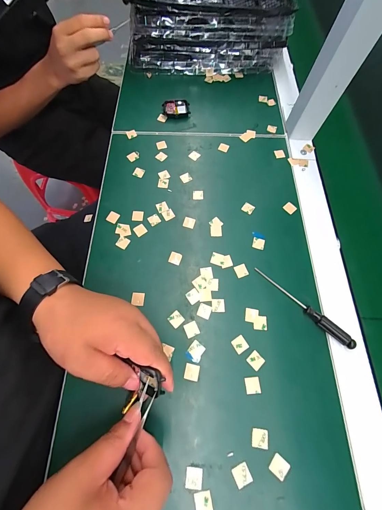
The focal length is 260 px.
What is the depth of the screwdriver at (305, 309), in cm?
31.0
